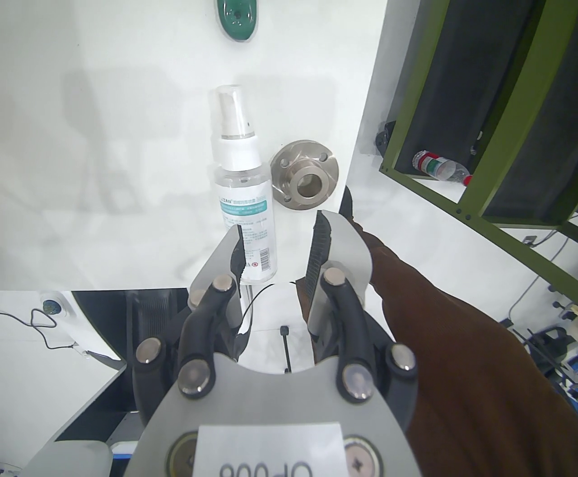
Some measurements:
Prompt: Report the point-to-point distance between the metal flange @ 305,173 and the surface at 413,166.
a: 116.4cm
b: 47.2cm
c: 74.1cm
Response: c

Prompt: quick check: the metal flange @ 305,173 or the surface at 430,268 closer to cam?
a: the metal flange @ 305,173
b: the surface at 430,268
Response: a

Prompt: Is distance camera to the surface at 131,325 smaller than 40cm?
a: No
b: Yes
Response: a

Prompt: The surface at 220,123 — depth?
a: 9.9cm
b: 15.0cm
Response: b

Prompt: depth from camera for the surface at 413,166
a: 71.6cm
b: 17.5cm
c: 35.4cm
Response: a

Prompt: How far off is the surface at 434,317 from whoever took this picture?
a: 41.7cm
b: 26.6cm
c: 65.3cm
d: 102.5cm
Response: a

